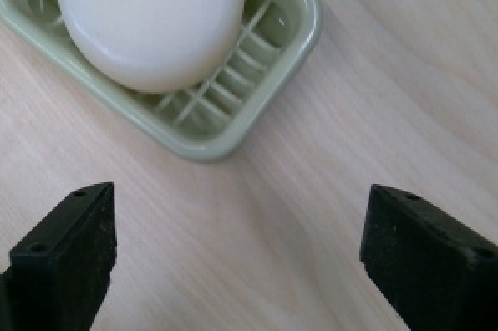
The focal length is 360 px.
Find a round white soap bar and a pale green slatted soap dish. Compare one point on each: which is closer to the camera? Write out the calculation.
Round white soap bar: at (152, 25), depth ≈ 11.9 cm
Pale green slatted soap dish: at (199, 117), depth ≈ 16.4 cm
Depths: 11.9 < 16.4
Closer: round white soap bar
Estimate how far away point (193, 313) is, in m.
0.181
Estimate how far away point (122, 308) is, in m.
0.182
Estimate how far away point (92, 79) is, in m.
0.141
